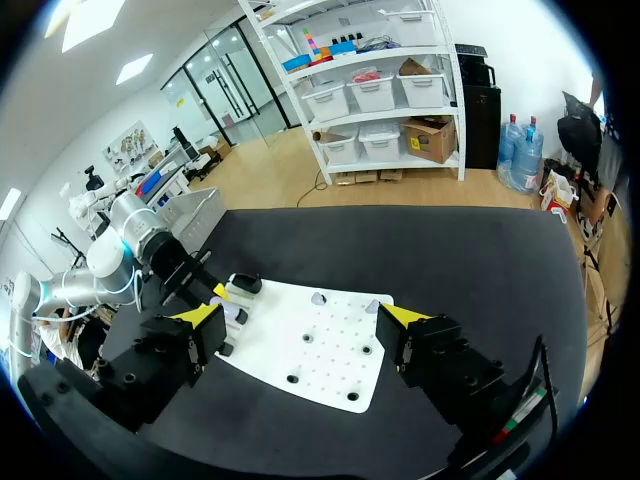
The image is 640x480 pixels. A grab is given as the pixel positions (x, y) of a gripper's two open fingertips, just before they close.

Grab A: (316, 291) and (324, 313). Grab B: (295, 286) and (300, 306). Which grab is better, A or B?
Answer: A

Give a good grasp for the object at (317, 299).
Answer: [[305, 309], [334, 295]]

